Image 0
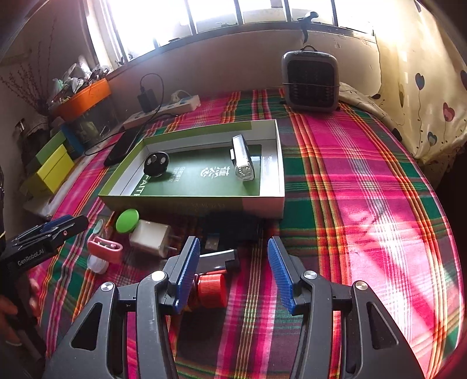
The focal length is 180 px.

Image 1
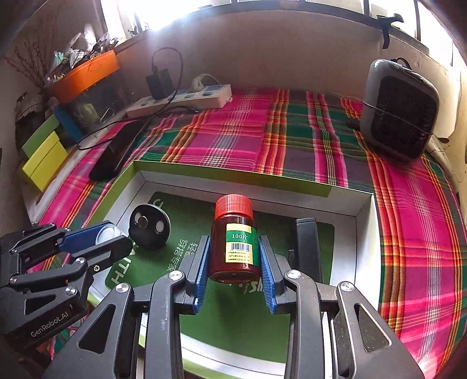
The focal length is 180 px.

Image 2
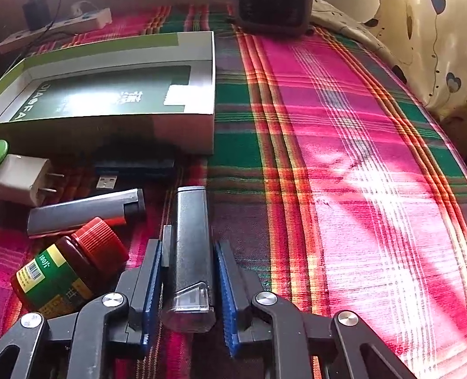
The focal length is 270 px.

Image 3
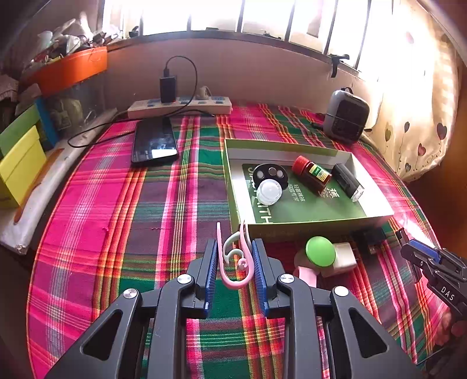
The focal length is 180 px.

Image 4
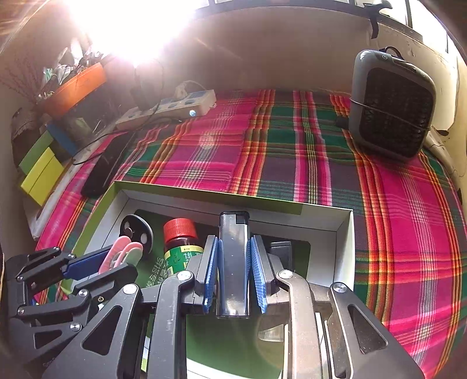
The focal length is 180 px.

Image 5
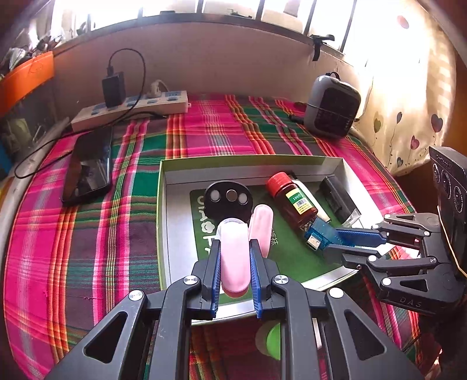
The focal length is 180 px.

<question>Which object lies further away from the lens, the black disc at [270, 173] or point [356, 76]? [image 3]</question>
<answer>point [356, 76]</answer>
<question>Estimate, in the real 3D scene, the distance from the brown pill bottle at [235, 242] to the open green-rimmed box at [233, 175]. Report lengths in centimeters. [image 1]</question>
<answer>6.5</answer>
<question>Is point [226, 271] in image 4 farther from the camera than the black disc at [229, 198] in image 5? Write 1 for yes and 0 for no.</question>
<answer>0</answer>
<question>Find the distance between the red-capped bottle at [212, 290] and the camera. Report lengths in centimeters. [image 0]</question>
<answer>11.5</answer>
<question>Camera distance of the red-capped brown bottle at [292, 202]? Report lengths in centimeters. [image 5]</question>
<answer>16.4</answer>
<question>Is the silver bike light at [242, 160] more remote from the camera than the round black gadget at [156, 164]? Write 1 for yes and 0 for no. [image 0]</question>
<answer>0</answer>
